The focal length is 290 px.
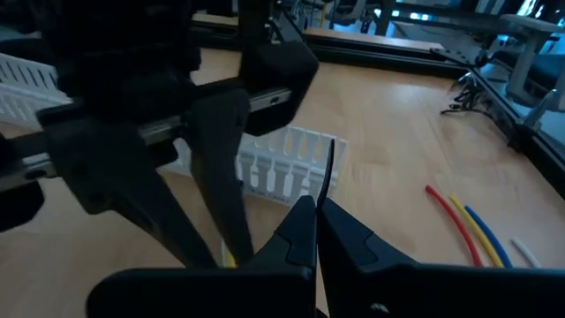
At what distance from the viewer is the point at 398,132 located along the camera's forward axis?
35.3 cm

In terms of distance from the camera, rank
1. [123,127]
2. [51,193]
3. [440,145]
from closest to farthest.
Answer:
[123,127], [51,193], [440,145]

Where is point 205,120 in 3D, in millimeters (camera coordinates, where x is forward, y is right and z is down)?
(138, -37, -18)

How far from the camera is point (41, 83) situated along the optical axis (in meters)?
0.293

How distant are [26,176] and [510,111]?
460mm

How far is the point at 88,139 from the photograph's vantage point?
0.116 meters

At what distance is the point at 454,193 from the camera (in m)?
0.280

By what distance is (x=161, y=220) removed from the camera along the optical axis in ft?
0.410

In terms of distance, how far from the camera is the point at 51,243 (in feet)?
0.661

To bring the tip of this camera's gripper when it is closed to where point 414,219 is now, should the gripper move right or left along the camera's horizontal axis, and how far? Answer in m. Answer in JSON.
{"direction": "right", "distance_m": 0.103}

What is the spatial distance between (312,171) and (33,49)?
358 millimetres

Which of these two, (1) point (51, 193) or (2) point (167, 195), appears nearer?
(2) point (167, 195)

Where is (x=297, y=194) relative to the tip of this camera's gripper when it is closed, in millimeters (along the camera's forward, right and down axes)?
(129, 1, 10)

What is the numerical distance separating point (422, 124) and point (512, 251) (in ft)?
0.603

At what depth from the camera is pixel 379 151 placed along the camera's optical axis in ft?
1.049

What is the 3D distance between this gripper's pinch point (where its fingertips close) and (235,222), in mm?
47

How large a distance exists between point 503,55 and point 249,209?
1.863 metres

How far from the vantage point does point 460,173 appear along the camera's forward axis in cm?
30.4

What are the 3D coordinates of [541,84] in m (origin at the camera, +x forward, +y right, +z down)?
(1.294, 1.164, -0.338)

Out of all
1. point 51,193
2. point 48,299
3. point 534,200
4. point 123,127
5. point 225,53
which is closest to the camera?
point 123,127

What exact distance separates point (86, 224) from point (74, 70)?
0.474 feet

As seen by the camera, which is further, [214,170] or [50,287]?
[50,287]

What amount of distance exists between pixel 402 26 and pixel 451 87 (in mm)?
3148

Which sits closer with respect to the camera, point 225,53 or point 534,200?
point 534,200

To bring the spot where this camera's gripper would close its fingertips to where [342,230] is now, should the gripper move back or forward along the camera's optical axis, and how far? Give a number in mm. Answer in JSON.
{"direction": "back", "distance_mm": 33}

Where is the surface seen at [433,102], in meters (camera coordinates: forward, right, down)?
(0.420, 0.218, -0.083)

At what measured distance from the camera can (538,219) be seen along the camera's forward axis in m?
0.263
